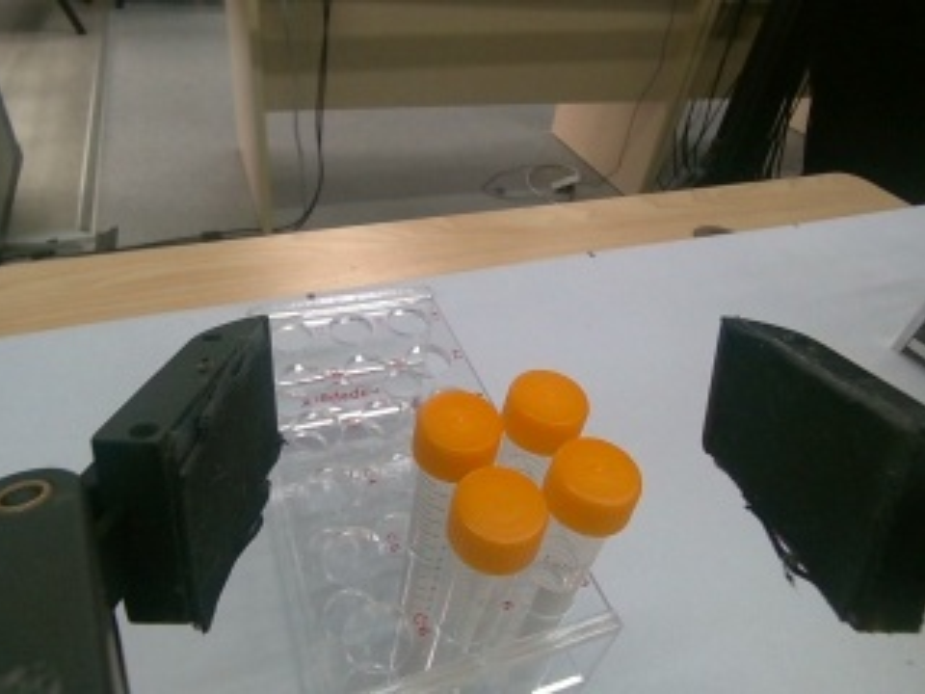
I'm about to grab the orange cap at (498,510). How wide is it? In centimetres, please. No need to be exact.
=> 2
